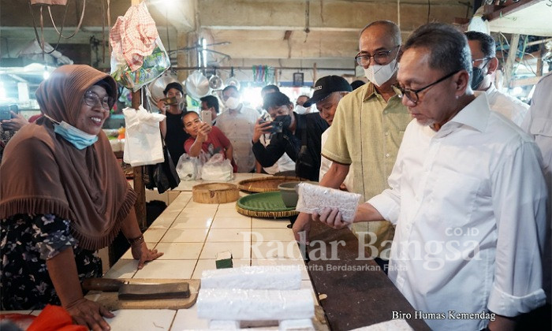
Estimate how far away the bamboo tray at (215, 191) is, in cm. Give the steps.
Endpoints: (192, 193), (239, 193)
True size ≈ 38.8 cm
Size in pixels = 239 - 192 = 47 px
Focal length ≈ 360 px
Depth = focal length · true size / size in pixels = 360 · 38.8 / 47 = 297.2 cm
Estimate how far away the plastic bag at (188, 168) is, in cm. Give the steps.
Endpoints: (186, 153), (186, 180)
True size ≈ 29.5 cm
Size in pixels = 180 - 153 = 27 px
Depth = focal length · true size / size in pixels = 360 · 29.5 / 27 = 393.3 cm
